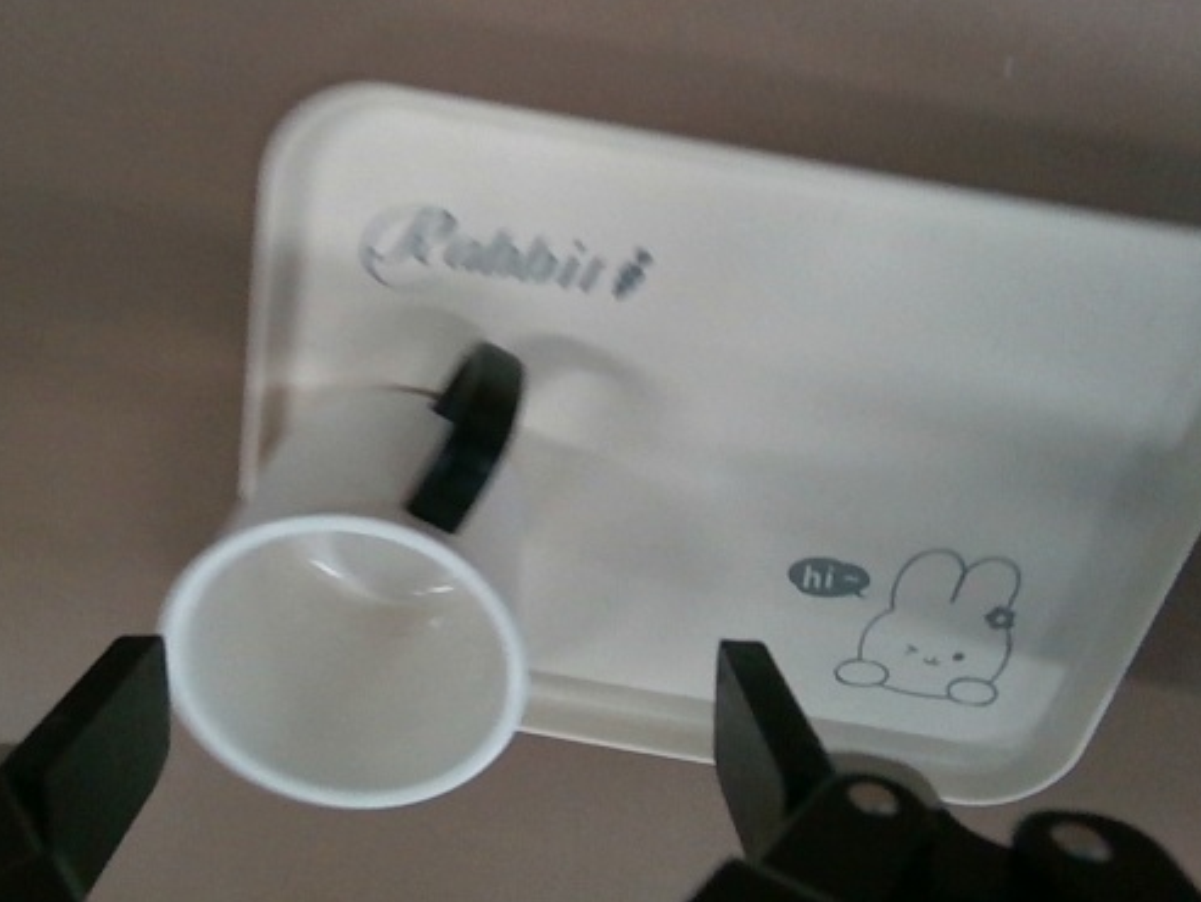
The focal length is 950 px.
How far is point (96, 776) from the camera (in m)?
0.126
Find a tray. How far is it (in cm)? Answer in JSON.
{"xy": [885, 349], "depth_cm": 29.2}
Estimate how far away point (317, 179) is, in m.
0.282
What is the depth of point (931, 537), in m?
0.316
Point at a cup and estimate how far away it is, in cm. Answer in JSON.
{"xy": [354, 656], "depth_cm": 30.3}
